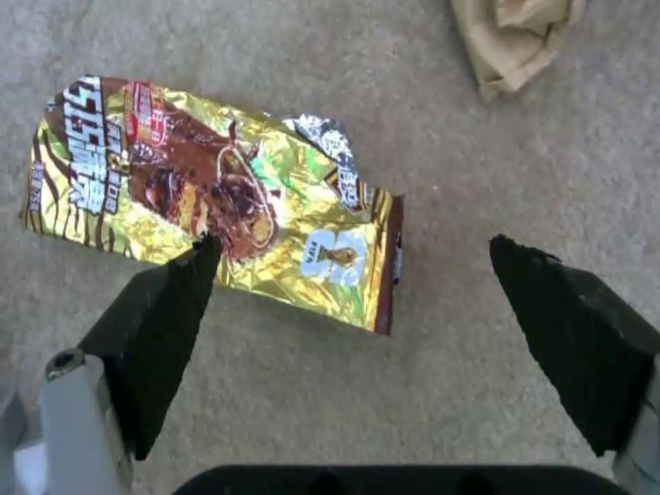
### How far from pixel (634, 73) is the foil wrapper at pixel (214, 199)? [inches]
7.9 inches

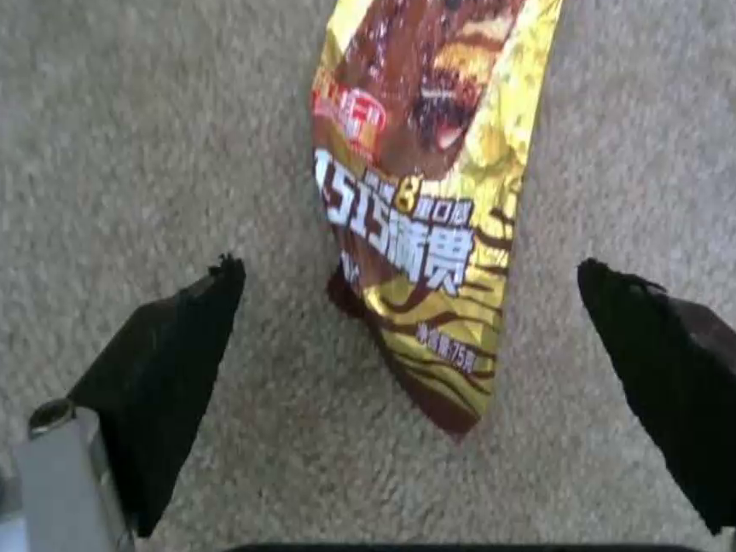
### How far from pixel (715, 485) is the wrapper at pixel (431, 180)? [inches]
3.2 inches

